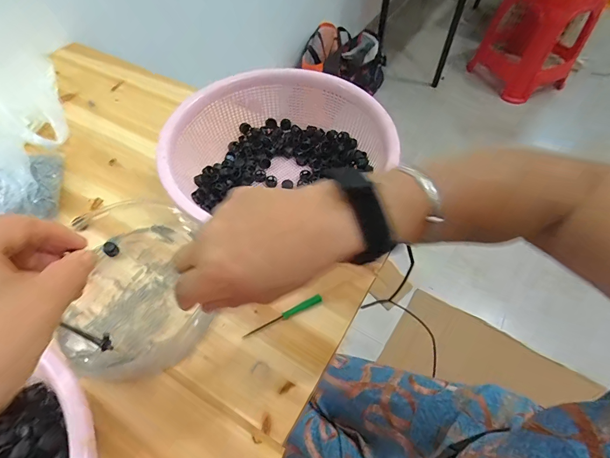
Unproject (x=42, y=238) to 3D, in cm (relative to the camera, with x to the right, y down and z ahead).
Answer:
(-16.0, 0.6, 21.3)

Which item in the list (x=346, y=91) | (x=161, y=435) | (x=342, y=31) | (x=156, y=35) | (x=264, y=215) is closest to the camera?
(x=264, y=215)

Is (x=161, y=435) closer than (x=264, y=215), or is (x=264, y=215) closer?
(x=264, y=215)

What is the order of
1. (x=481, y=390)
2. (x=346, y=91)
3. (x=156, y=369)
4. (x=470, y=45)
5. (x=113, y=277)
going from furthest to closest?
(x=470, y=45), (x=481, y=390), (x=346, y=91), (x=113, y=277), (x=156, y=369)

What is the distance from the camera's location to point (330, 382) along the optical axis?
607 mm

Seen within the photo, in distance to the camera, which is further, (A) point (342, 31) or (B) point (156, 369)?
(A) point (342, 31)

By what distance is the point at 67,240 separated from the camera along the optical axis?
8.93 inches

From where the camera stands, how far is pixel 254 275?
8.07 inches

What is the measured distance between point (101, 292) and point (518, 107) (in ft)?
7.663

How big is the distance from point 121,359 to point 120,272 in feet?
0.344

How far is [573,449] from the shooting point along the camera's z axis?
0.221 meters

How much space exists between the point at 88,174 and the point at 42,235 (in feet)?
1.211

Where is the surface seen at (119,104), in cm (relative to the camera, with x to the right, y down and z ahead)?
(-33.2, -22.3, 62.6)

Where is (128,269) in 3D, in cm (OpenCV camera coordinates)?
(-21.7, 5.0, 43.1)

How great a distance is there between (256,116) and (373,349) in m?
0.890

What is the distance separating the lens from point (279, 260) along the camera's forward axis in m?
0.205

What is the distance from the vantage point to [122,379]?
365 mm

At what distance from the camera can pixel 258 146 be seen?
0.525 meters

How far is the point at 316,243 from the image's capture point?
0.206 metres

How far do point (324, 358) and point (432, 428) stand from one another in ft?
0.808

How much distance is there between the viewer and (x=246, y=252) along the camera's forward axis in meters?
0.203

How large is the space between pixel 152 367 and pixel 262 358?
4.62 inches

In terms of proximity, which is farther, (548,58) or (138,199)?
(548,58)
